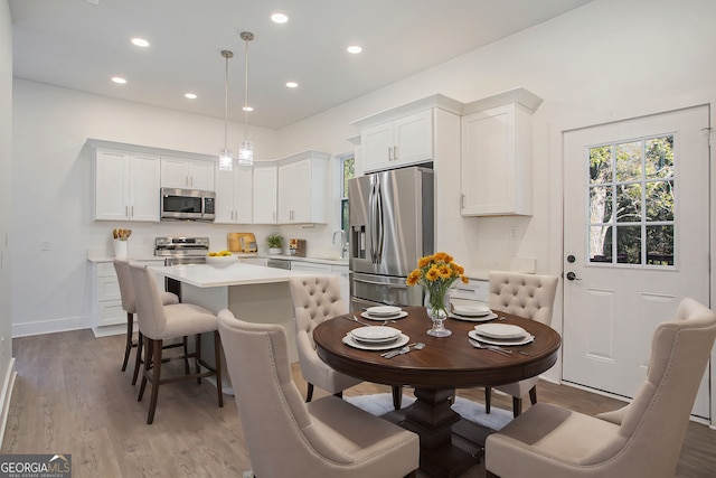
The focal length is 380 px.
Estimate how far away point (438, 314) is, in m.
1.83
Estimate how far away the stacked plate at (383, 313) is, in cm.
219.9
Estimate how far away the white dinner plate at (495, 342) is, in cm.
165.7
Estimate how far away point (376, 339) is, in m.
1.64
